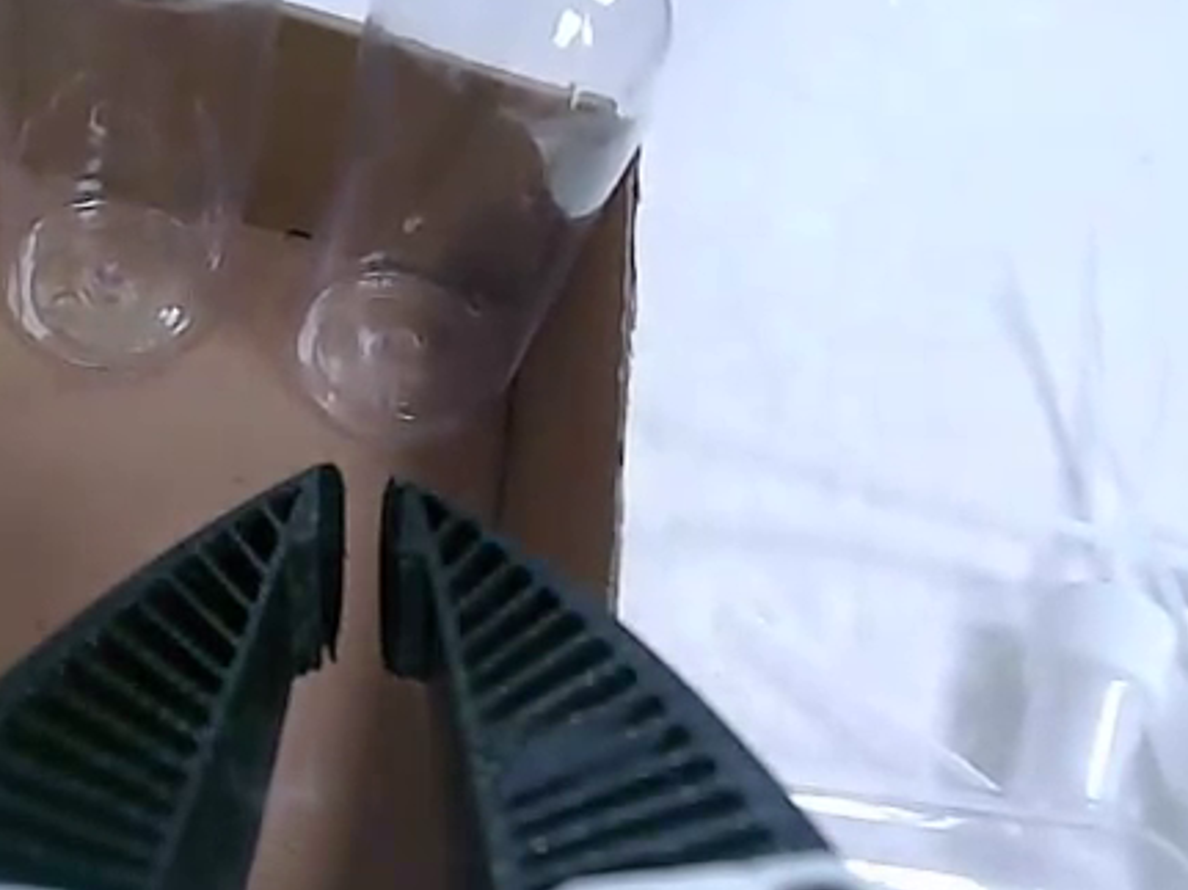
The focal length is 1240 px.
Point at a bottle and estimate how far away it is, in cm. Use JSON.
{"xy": [514, 45], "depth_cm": 16.3}
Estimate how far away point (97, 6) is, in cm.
17.0
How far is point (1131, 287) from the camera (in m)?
0.330
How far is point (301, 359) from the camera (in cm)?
23.6
